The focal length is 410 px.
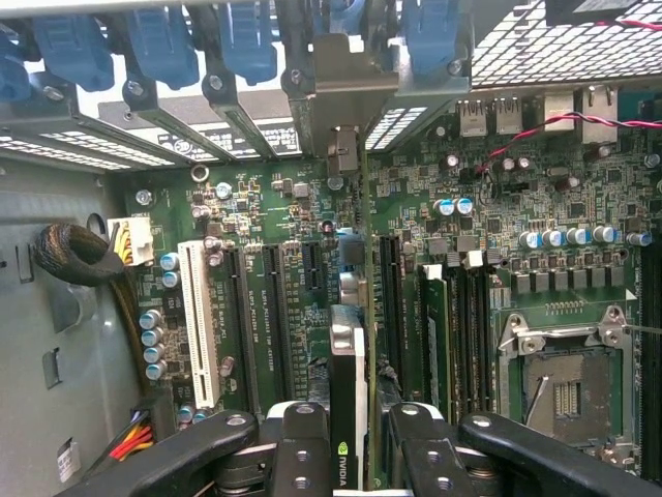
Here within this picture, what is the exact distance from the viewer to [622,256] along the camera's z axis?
221mm

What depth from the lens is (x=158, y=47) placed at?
0.09 metres

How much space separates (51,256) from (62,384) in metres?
0.06

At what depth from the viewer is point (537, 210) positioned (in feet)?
0.71

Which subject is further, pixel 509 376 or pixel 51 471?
pixel 509 376

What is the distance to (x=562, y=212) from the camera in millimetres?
218

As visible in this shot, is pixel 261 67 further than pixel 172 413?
No

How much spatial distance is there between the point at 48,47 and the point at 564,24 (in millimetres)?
113

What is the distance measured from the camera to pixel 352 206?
215 mm

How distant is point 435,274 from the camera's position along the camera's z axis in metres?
0.20

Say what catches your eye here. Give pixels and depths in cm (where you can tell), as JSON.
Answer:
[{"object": "gpu", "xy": [351, 373]}, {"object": "motherboard", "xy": [259, 217], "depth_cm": 21.4}, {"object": "CPU socket", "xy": [565, 388], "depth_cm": 22.6}]

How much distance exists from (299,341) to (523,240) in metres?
0.13

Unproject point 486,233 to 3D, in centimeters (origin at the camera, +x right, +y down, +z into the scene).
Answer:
(8.4, -1.1, 21.8)

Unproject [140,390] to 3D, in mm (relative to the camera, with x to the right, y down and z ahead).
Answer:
(-104, 75, 221)

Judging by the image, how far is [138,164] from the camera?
0.620 feet

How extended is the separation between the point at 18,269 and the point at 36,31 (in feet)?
0.30

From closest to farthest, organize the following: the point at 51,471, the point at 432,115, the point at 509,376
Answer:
1. the point at 432,115
2. the point at 51,471
3. the point at 509,376

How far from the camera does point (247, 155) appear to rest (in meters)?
0.20
